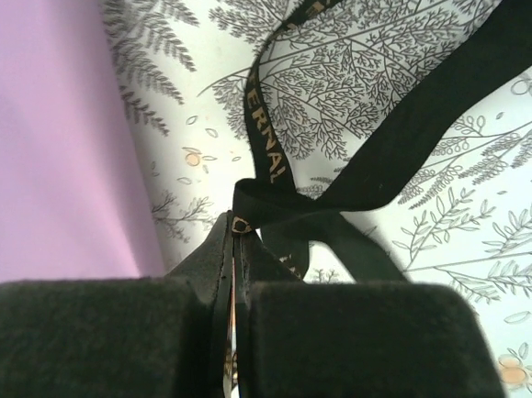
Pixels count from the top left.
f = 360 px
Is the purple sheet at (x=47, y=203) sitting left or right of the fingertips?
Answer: To bring the tool in line with the purple sheet at (x=47, y=203), nudge it left.
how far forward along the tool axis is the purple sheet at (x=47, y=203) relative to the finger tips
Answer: Looking down the gripper's axis, the fingertips are behind the purple sheet at (x=47, y=203) by 59 millimetres.
